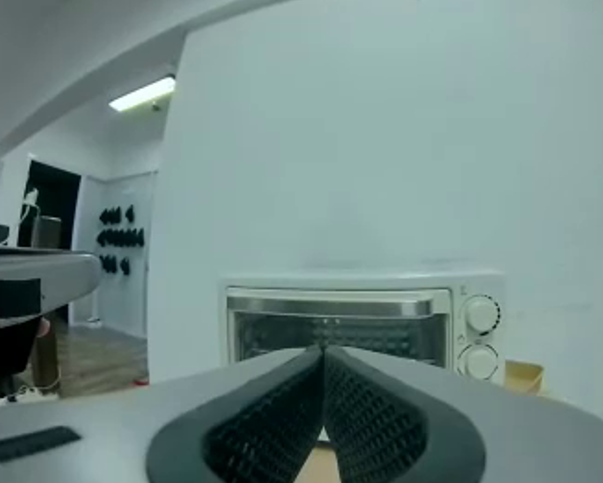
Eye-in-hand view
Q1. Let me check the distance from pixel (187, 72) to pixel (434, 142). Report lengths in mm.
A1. Straight line: 1021 millimeters.

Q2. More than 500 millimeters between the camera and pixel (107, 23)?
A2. Yes

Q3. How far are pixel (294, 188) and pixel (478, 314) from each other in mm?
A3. That's roughly 607 millimeters.

